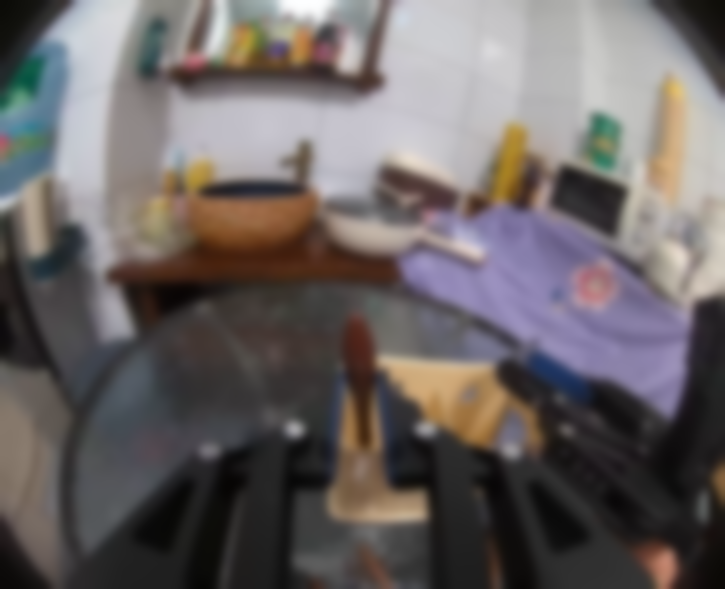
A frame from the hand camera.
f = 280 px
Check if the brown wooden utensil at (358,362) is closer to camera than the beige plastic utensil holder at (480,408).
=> yes
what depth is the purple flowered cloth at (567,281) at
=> 66.6 centimetres
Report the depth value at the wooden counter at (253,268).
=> 60.3 centimetres
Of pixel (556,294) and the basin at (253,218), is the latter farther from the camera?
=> no
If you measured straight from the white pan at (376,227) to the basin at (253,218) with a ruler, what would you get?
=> 29.4 centimetres
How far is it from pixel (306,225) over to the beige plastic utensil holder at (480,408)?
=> 64.0 centimetres
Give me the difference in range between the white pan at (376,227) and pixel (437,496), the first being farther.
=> 60.8 centimetres
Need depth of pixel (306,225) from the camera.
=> 71.2 centimetres
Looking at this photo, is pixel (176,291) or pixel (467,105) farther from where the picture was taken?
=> pixel (467,105)
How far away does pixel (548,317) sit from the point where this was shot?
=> 61.8 centimetres
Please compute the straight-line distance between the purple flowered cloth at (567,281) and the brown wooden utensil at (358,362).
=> 83.1 centimetres
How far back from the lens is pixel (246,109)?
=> 74.3 centimetres
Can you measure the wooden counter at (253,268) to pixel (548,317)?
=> 75.4 centimetres
